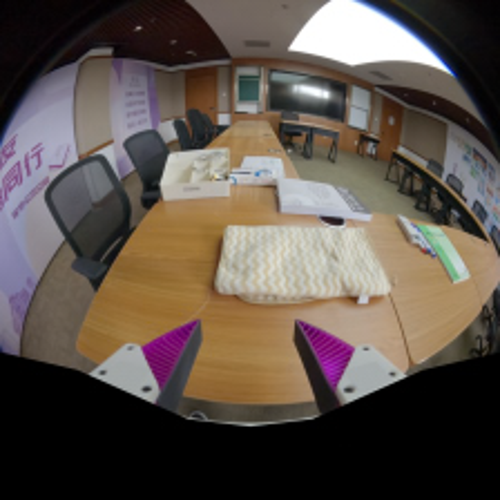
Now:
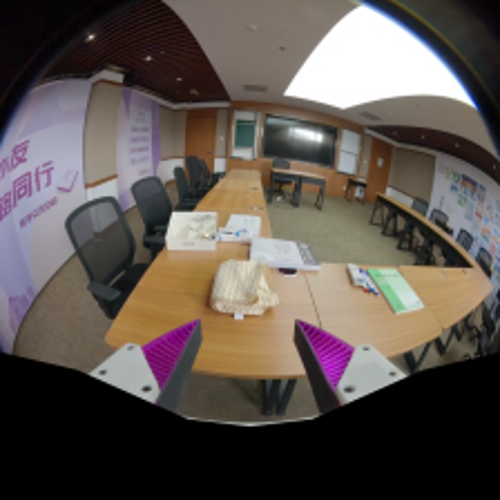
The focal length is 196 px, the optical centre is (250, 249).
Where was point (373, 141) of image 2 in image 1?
[384, 100]
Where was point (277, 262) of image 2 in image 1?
[318, 207]
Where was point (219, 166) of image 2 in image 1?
[223, 120]
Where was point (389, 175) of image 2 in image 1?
[401, 134]
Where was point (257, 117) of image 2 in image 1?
[261, 72]
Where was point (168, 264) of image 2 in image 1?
[165, 219]
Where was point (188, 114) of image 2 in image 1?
[186, 75]
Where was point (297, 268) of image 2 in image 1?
[344, 217]
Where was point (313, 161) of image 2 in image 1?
[322, 115]
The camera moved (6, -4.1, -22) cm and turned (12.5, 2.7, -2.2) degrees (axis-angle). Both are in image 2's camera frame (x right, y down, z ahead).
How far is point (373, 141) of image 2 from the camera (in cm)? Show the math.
In image 1: (384, 100)
Lens distortion: too large to triangulate
Depth ~ 491.9 cm
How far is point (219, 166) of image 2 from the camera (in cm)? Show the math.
In image 1: (223, 120)
Lens distortion: too large to triangulate
Depth ~ 551.0 cm
